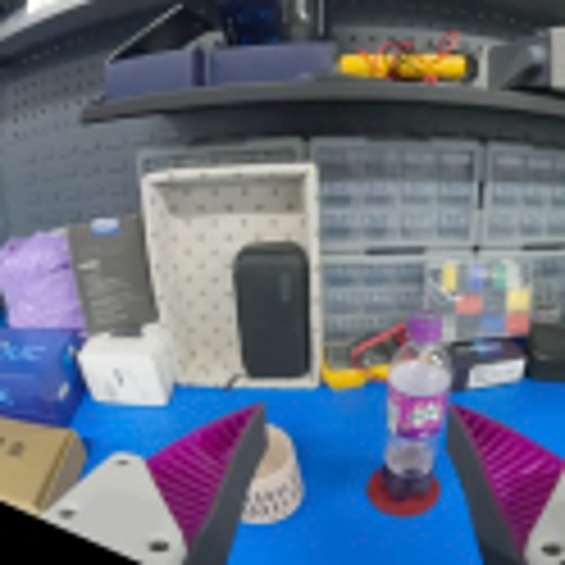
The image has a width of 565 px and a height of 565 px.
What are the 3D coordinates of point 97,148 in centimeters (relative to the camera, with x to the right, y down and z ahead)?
(-41.9, -28.1, 77.6)

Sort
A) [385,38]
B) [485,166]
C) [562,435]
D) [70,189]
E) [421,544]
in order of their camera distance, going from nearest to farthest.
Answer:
1. [421,544]
2. [562,435]
3. [485,166]
4. [385,38]
5. [70,189]

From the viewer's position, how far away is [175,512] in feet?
0.286

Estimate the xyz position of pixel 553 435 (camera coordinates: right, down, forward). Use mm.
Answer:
(369, 228, 437)

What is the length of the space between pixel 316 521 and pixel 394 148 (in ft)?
1.740

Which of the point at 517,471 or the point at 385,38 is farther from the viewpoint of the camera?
the point at 385,38

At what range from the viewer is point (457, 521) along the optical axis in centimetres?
35.5

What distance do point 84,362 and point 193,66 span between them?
0.478 m

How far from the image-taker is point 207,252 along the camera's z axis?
0.643 meters

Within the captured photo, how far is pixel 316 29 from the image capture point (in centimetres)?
56.2

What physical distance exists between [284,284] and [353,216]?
0.535ft

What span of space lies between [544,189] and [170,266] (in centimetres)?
64.8

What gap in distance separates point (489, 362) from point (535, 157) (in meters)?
0.353

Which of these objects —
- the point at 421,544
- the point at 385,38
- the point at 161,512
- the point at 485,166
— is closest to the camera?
the point at 161,512

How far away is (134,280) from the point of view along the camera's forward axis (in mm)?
645

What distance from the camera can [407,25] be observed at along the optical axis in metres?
0.619

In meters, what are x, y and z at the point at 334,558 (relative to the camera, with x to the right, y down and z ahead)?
(0.039, 0.290, 0.340)

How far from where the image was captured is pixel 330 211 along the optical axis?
2.046 feet

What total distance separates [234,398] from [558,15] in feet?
3.011

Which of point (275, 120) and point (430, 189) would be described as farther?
point (275, 120)

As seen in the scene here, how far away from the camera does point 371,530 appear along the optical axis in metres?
0.368

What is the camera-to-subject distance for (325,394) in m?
0.613

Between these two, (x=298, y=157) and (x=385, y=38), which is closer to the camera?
(x=298, y=157)
